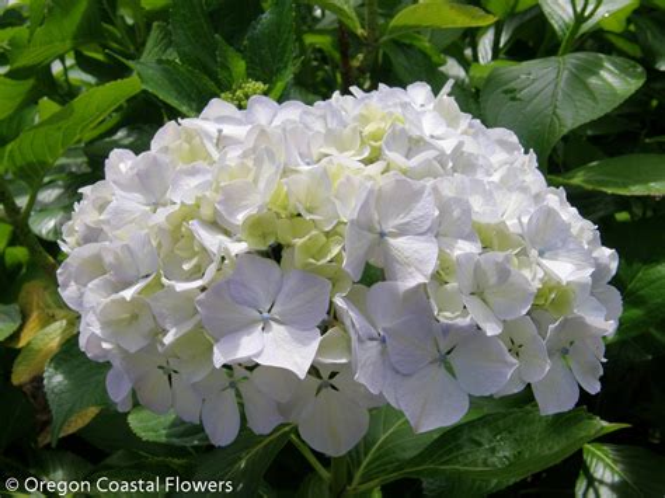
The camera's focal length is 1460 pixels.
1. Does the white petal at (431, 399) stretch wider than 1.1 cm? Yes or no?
Yes
